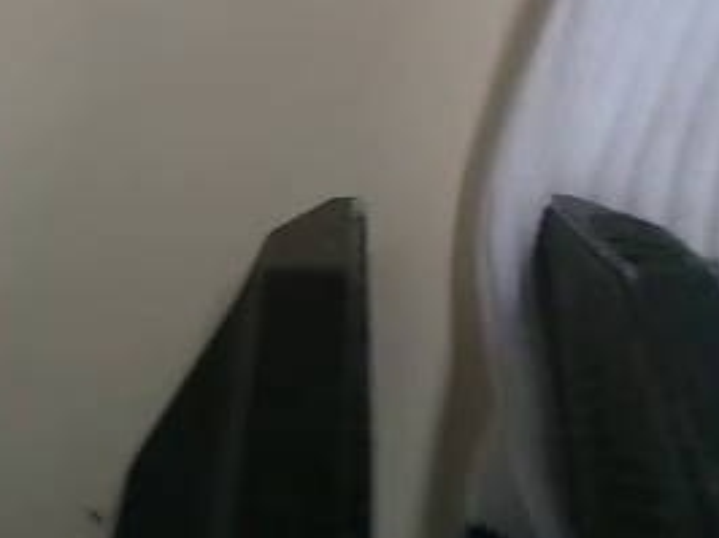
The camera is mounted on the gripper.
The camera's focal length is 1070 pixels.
[request] Nearer to camera: the spot at pixel (685, 333), or the spot at pixel (482, 241)? Return JSON.
[reply] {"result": "spot at pixel (685, 333)"}
[request] what's the real distance the spot at pixel (685, 333) to the spot at pixel (623, 79)
I need it in inches. Return JSON.
[reply] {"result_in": 1.4}
[request] Camera-to-spot at pixel (331, 174) range (inches)? Return JSON.
[reply] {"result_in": 4.3}
[request] Work out how far the spot at pixel (263, 260) is from the camera's viewpoint. I need it in inches. Return JSON.
[reply] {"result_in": 3.2}
[request] How much distance separates the camera from the spot at pixel (706, 255) (inches)? Return JSON.
[reply] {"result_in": 3.7}
